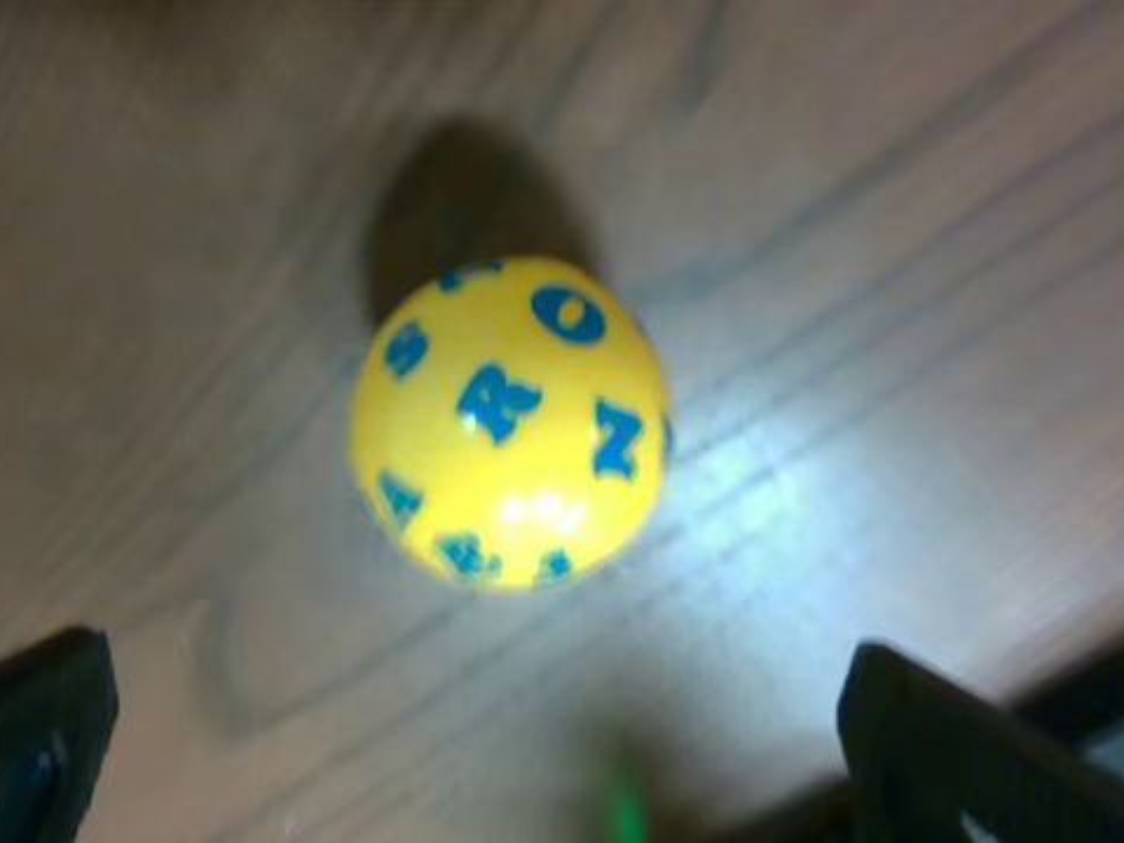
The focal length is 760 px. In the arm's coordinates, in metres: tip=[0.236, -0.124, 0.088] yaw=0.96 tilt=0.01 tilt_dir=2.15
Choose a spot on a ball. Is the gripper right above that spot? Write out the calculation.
Ball: at (511, 396)
Where the gripper would land: (465, 524)
Error right in the picture ≈ 0.008 m
Error up in the picture ≈ 0.022 m
Picture right, in the arm's axes = (cos(yaw), sin(yaw)) = (cos(0.96), sin(0.96)) = (0.574, 0.819)
Picture up, in the arm's axes = (-sin(yaw), cos(yaw)) = (-0.819, 0.574)
Move = error right × picture right + error up × picture up = 0.008 × (0.574, 0.819) + 0.022 × (-0.819, 0.574) = (-0.013, 0.019) m
New position = tip + move = (0.236, -0.124) + (-0.013, 0.019) = (0.223, -0.105) m
Distance to move = √((-0.013)² + 0.019²) = 0.023 m
Lined up (within 0.02 m)? 0.023 ≥ 0.02, so no
